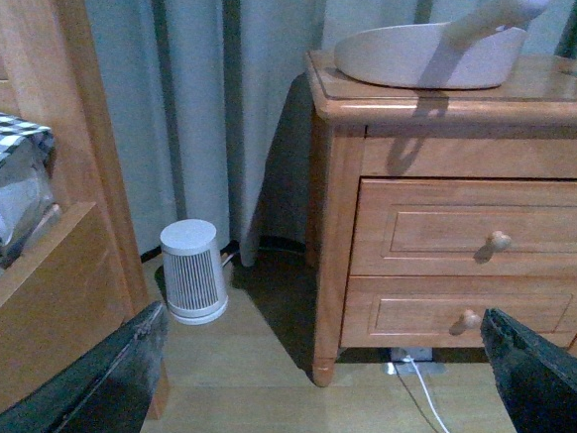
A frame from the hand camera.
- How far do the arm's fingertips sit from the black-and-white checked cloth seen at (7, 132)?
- about 37.0 cm
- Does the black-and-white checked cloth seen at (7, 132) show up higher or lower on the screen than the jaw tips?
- higher
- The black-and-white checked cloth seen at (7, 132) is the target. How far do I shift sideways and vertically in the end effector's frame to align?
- 25.6 cm to the left / 2.3 cm down
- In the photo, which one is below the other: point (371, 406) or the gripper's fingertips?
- point (371, 406)
